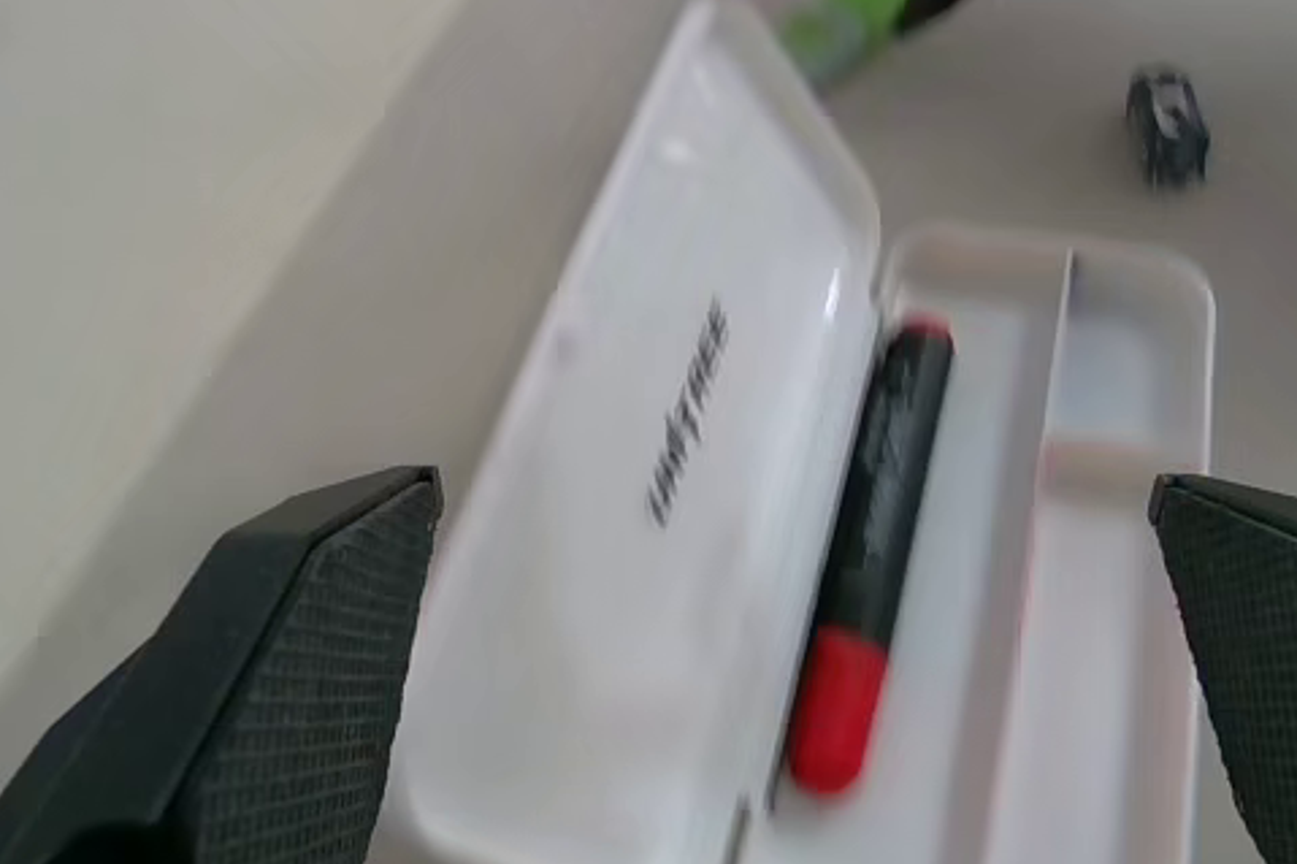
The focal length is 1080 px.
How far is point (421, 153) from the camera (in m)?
0.372
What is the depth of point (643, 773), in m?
0.199
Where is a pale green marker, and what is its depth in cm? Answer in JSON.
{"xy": [843, 28], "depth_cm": 35.7}
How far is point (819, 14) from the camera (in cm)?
36.3
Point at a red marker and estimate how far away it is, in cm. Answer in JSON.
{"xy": [903, 407], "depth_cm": 26.8}
